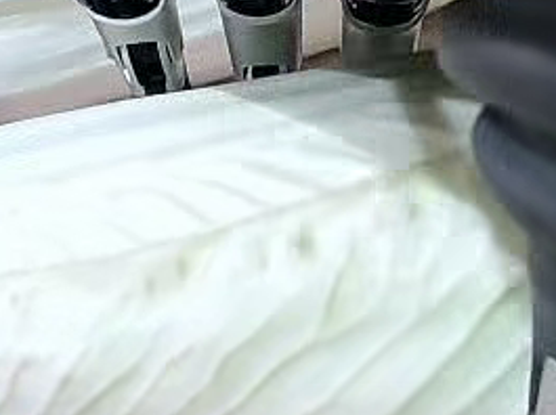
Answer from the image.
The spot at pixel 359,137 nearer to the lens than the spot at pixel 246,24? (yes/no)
yes
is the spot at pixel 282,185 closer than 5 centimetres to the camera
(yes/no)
no
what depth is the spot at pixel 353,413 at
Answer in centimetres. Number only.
9.5
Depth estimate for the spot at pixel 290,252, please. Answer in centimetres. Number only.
9.9
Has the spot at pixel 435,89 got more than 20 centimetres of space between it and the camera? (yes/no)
no
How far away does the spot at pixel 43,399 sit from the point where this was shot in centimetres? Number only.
10.5
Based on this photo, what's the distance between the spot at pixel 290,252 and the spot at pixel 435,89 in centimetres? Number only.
3.8
